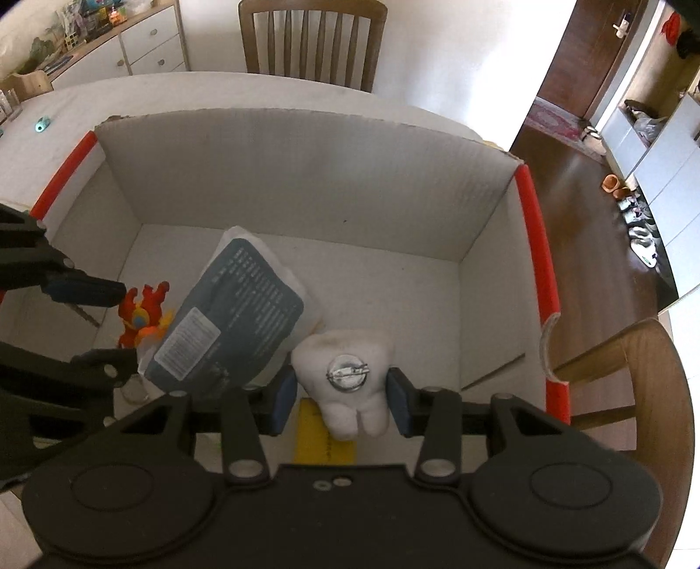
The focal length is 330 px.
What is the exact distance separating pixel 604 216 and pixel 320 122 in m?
2.030

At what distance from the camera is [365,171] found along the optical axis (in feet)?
0.591

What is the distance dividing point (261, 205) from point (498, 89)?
1.041 metres

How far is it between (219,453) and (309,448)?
6.5 cm

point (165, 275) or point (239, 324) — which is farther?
point (165, 275)

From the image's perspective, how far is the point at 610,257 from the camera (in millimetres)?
1270

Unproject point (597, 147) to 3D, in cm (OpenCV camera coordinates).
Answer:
(191.3, -113.5, 168.5)

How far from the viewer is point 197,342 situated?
0.142 meters

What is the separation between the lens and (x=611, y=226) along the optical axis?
138.2 cm

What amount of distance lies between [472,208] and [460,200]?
0.010 meters

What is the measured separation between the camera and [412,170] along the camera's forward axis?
6.84 inches

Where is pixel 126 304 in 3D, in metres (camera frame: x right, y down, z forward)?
(-0.122, 0.003, 0.154)

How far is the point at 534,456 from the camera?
2.08 inches

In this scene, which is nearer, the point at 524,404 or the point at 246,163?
the point at 524,404

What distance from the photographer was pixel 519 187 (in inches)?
5.82

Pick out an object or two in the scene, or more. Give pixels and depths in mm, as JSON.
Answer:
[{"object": "packet", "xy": [232, 315], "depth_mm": 155}, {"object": "white tooth plush", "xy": [348, 377], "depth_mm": 135}]

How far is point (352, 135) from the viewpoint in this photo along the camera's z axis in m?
0.159

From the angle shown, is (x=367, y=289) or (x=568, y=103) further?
(x=568, y=103)
